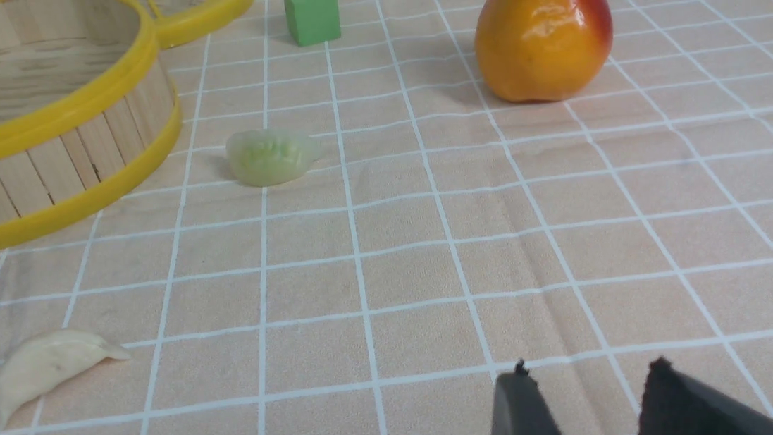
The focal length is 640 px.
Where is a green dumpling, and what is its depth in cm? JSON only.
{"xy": [270, 156], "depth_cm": 37.6}
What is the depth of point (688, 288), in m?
0.293
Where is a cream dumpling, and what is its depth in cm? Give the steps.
Pixel: (48, 363)
Edge pixels: (32, 337), (59, 384)
Apparent size = sqrt((59 - 32)^2 + (384 - 337)^2) = 54 px
Real size ≈ 2.3 cm
Distance from the camera = focal length * real size / apparent size = 640 * 2.3 / 54 = 27.3 cm
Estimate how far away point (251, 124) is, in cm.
43.8
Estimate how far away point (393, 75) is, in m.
0.463
